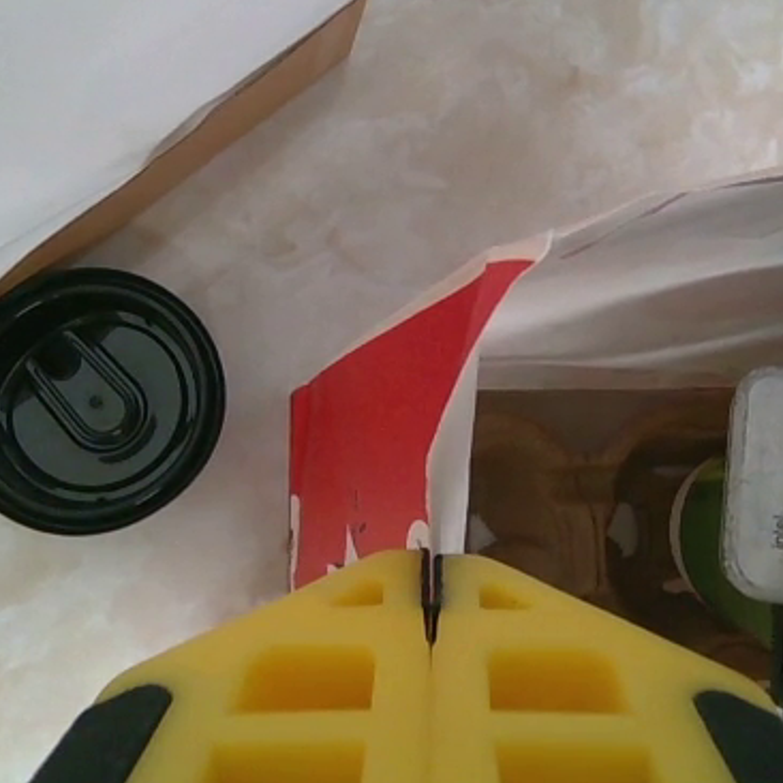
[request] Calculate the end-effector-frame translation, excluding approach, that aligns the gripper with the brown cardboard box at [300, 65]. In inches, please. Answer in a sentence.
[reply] Go 2.0 inches to the left and 0.3 inches up.
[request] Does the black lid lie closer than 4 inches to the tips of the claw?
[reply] No.
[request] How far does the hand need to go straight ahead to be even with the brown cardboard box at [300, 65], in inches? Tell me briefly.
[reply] Around 10.1 inches to go.
